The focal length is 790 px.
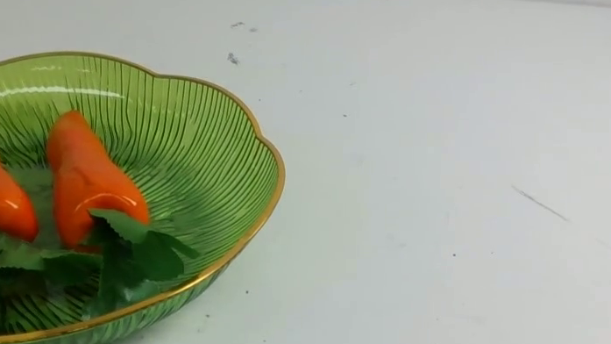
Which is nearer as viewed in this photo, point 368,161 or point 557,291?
point 557,291

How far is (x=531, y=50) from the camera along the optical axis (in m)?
0.652

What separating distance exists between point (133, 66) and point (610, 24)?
0.446 metres

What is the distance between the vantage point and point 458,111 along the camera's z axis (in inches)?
21.49

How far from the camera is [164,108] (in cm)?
46.2

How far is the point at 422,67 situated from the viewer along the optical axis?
0.608 metres

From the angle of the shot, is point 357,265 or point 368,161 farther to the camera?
point 368,161

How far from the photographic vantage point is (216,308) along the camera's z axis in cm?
35.5

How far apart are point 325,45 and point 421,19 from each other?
0.356 ft

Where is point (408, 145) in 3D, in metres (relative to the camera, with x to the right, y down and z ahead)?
(0.065, -0.017, 0.501)

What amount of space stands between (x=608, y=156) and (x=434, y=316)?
0.209 metres

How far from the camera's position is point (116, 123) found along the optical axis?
1.523ft

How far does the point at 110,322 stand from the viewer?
286mm

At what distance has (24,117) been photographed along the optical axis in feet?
1.497

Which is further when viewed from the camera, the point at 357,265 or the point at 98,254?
the point at 357,265

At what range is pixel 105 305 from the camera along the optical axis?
307 mm

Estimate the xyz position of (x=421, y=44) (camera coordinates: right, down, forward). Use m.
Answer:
(0.092, -0.102, 0.647)

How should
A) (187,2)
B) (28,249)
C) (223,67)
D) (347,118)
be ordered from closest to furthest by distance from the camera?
(28,249), (347,118), (223,67), (187,2)

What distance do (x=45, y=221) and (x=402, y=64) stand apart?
0.315 m

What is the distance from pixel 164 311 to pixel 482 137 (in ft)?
0.914

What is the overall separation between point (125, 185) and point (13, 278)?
0.064 meters

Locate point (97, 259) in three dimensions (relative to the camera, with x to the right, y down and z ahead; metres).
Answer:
(-0.084, 0.035, 0.320)

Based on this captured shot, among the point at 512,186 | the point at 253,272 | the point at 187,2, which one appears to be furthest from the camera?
the point at 187,2
